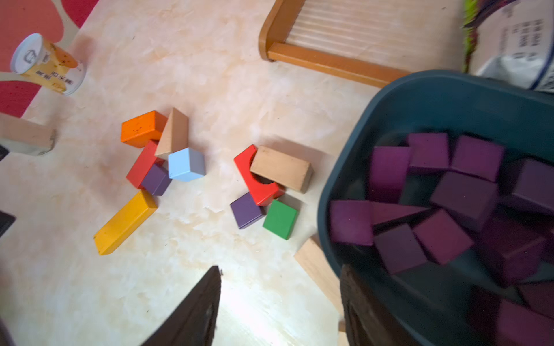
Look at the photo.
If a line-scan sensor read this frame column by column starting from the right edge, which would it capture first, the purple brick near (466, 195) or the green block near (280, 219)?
the purple brick
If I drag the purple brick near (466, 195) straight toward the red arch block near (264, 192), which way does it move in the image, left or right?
left
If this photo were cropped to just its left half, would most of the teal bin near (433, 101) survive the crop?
no
